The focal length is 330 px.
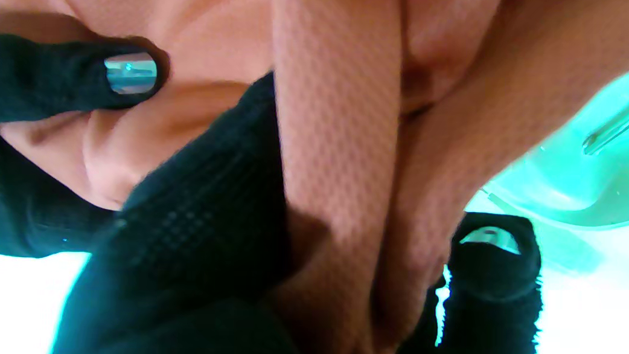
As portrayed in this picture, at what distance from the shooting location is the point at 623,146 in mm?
182

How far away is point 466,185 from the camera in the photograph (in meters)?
0.066

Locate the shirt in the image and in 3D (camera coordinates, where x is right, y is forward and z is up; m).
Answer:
(340, 118), at (0.005, 0.059, 0.010)

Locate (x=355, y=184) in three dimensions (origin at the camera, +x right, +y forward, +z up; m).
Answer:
(0.008, 0.062, -0.001)

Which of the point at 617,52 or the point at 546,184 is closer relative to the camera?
the point at 617,52

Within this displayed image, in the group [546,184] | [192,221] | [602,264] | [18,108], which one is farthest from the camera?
[602,264]

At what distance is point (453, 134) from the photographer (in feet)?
0.219

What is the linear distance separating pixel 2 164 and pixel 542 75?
166 mm

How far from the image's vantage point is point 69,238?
0.128 m

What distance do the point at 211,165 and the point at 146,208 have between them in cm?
1.4

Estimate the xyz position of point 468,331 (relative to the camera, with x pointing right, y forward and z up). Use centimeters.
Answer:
(4.6, 10.1, -4.7)

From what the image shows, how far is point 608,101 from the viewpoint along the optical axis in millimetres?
178

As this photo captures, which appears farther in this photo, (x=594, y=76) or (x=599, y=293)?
(x=599, y=293)

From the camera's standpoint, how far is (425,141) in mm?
69

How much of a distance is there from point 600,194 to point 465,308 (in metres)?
0.141

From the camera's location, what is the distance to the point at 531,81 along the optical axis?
6.5 centimetres

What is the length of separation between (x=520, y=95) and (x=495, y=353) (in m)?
0.075

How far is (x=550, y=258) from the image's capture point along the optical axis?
328mm
